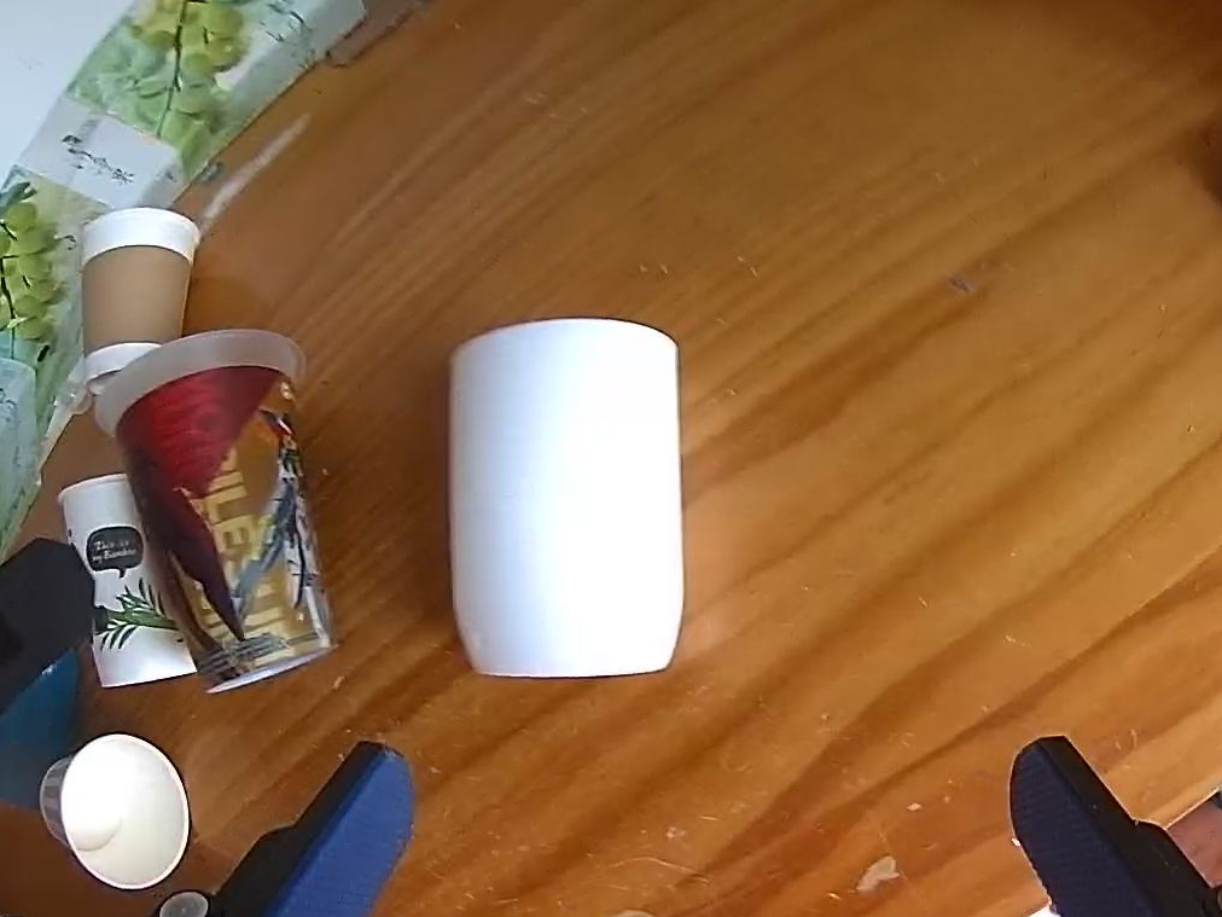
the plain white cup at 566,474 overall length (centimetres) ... 8.5
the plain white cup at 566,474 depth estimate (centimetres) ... 17.1
